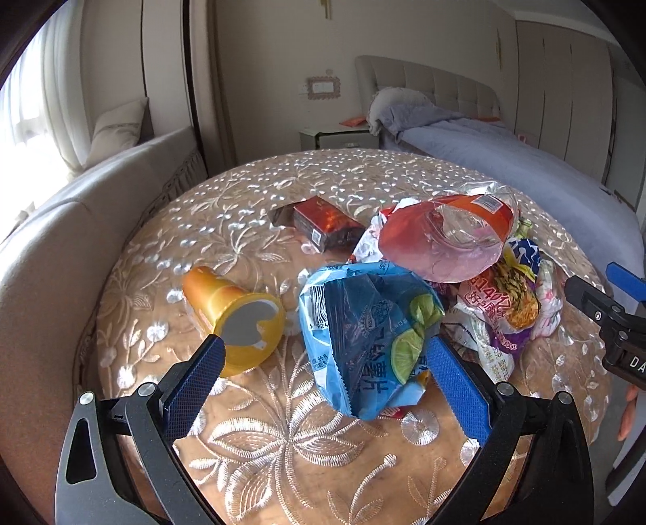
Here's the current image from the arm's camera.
Prompt: Which of these two is further from the camera: the spot at pixel (344, 358), the spot at pixel (405, 63)?
Options: the spot at pixel (344, 358) | the spot at pixel (405, 63)
Response: the spot at pixel (405, 63)

Prompt: Depth reading at the spot at pixel (439, 173)?
Options: 22.3 centimeters | 45.3 centimeters | 92.2 centimeters
Response: 45.3 centimeters

Prompt: what depth is the spot at pixel (423, 287) at
Options: 7.1 centimeters | 21.5 centimeters | 12.4 centimeters
Response: 12.4 centimeters

Prompt: Depth reading at the spot at pixel (395, 473)?
Options: 4.0 centimeters | 6.2 centimeters | 9.6 centimeters | 14.9 centimeters
Response: 9.6 centimeters

Prompt: Could you estimate how far the spot at pixel (405, 280) is from the camera?
Options: 5.5 centimeters | 11.8 centimeters
Response: 11.8 centimeters

